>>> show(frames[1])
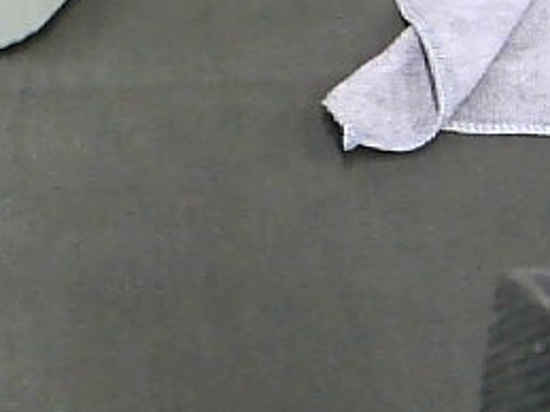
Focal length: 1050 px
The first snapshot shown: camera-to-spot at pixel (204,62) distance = 48.4 cm.
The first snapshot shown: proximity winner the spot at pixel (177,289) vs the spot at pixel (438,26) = The spot at pixel (177,289).
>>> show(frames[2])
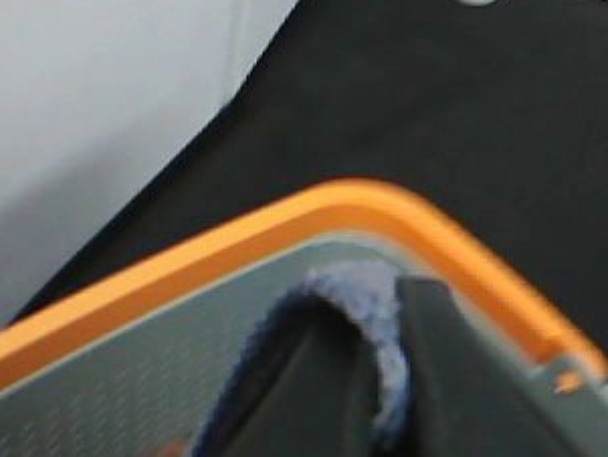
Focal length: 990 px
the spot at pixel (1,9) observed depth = 40.9 cm.
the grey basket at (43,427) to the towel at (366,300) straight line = 34.7 cm.
